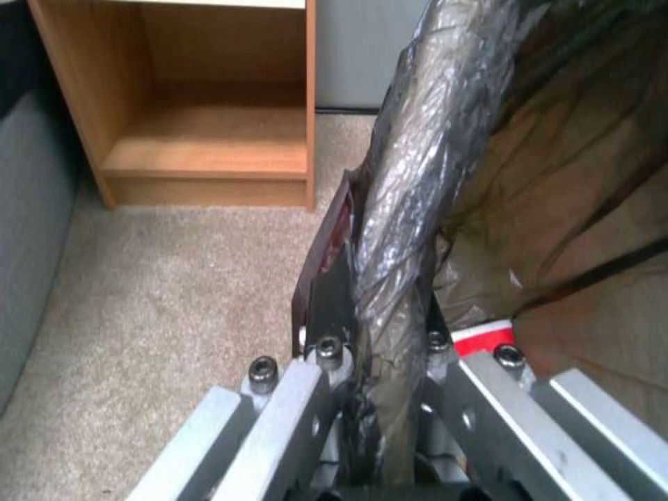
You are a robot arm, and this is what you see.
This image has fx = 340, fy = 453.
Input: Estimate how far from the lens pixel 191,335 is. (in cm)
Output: approx. 51.2 cm
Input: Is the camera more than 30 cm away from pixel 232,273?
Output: yes
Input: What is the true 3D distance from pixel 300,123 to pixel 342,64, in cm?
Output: approx. 18.9 cm
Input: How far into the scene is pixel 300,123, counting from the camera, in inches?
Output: approx. 29.7 in
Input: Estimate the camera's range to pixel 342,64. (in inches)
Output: approx. 33.2 in
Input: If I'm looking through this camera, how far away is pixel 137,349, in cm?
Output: approx. 49.2 cm
